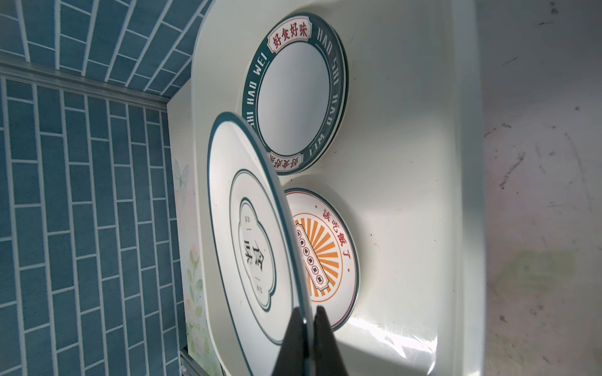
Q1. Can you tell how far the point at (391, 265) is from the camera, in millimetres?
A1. 220 millimetres

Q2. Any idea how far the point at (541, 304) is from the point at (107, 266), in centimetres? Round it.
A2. 81 centimetres

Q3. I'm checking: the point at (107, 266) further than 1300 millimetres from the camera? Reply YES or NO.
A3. NO

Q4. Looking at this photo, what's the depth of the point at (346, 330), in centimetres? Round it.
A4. 26 centimetres

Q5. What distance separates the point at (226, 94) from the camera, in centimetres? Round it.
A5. 32 centimetres

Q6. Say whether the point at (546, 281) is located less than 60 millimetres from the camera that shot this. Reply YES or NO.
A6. NO

